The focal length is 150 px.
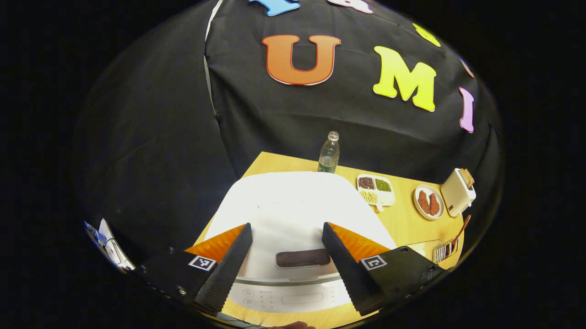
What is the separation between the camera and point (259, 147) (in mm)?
733

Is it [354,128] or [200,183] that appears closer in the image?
[354,128]

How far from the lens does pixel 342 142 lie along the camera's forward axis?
2.099ft

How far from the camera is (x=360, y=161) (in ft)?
2.242

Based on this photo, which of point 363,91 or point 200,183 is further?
point 200,183

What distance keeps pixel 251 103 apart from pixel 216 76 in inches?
9.54

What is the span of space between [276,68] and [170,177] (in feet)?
2.310

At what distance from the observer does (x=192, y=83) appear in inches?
16.30

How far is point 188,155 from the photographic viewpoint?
55.5 cm

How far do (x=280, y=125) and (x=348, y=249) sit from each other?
2.028 ft

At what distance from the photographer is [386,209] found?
1.356ft

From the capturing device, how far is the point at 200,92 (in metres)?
0.471

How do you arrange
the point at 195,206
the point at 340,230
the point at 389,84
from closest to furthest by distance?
1. the point at 340,230
2. the point at 389,84
3. the point at 195,206

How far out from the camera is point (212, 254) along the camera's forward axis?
7.8 centimetres

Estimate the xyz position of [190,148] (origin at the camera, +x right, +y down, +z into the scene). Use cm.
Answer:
(-47.1, -9.6, 55.1)

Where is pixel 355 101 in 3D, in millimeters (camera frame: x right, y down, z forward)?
(260, -306, 503)

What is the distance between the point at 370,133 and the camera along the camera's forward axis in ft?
1.885

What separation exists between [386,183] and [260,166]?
1.722 feet

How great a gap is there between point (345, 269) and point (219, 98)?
0.775 m

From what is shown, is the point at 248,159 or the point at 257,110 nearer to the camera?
the point at 257,110

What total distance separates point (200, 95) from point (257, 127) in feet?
1.105

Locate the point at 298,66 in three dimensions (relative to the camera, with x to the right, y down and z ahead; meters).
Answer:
(0.023, -0.455, 0.455)

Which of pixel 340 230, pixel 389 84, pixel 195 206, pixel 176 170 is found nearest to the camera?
pixel 340 230
